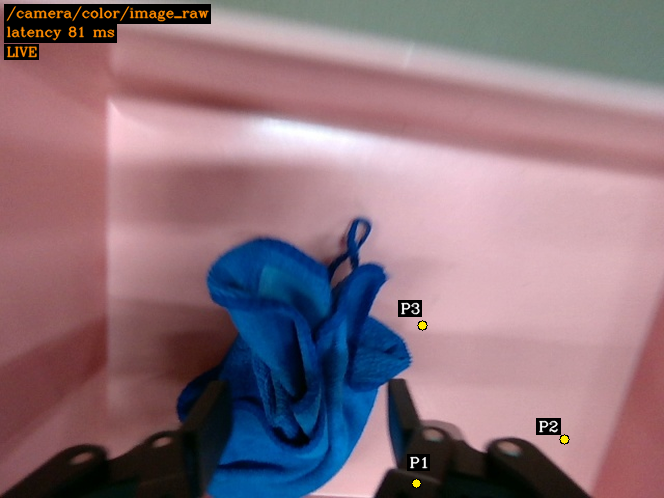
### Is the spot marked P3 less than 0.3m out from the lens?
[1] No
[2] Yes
[2] Yes

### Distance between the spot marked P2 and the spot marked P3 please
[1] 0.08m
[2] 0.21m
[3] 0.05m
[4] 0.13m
[4] 0.13m

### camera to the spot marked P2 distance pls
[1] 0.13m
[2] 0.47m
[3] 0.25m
[3] 0.25m

